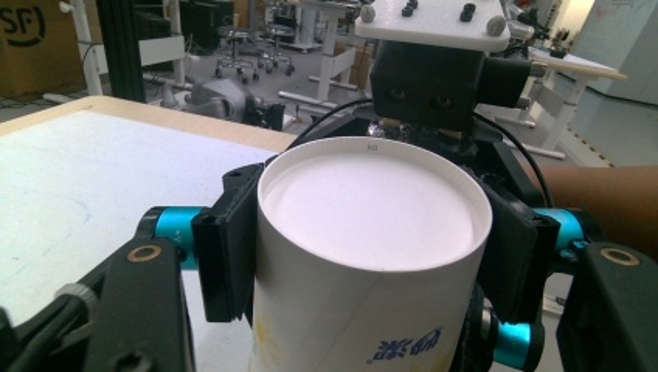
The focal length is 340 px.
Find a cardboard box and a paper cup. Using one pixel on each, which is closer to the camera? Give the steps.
Cardboard box: pixel (39, 55), depth: about 187.8 cm
Paper cup: pixel (376, 213), depth: about 7.4 cm
Depths: 7.4 < 187.8
Closer: paper cup
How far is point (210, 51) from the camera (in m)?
3.357
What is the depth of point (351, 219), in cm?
7.2
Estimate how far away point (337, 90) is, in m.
3.119
